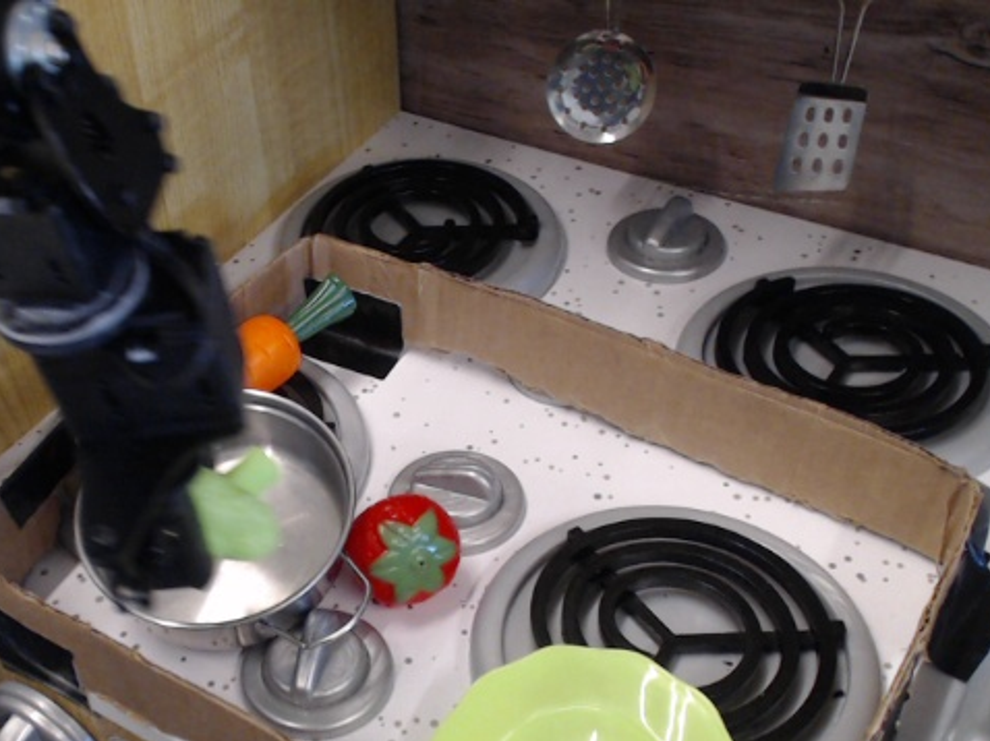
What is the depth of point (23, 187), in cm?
27.5
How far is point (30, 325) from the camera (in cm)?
29.9
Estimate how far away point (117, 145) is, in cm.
28.0
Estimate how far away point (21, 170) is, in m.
0.278
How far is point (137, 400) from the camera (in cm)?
32.3
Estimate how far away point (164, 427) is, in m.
0.333
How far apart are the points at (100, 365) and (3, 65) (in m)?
0.091
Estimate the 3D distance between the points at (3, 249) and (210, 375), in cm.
5.8
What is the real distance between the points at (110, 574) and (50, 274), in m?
0.082
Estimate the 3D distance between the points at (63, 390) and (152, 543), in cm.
5.0
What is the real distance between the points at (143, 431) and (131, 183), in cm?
7.1
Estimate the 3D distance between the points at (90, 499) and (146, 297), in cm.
5.7
